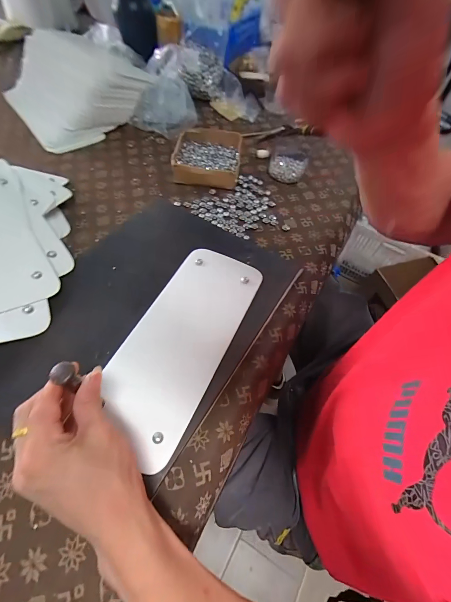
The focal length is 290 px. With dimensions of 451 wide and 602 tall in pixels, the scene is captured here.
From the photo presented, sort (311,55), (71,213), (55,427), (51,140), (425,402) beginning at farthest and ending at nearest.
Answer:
(51,140) → (71,213) → (55,427) → (425,402) → (311,55)

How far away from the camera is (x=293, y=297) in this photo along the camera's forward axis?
0.43 meters

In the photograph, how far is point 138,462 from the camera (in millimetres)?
295

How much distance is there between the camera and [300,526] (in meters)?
0.40

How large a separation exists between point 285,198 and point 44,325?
455 mm

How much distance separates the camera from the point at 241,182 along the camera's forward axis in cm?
55.8

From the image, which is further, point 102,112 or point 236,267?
point 102,112

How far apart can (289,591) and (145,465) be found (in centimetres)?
81.8

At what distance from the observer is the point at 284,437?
17.34 inches

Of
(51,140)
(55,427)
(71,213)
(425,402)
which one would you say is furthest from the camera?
(51,140)

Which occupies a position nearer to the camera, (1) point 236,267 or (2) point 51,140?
(1) point 236,267

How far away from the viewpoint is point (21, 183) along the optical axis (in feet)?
1.50

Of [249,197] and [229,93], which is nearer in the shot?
[249,197]

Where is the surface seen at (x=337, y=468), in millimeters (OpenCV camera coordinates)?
(122, 183, 310)

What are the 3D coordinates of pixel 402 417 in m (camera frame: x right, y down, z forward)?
(0.130, 0.086, 0.211)

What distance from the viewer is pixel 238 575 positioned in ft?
2.59

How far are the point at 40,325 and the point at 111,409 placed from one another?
0.15 metres

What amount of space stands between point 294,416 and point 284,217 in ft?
1.13

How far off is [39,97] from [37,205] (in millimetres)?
346

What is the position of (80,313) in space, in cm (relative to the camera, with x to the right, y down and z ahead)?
(-19.8, 1.7, 38.8)

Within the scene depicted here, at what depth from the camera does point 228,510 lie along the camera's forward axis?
1.256 feet

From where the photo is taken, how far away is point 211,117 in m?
0.70

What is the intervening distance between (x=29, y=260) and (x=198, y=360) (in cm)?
26.9
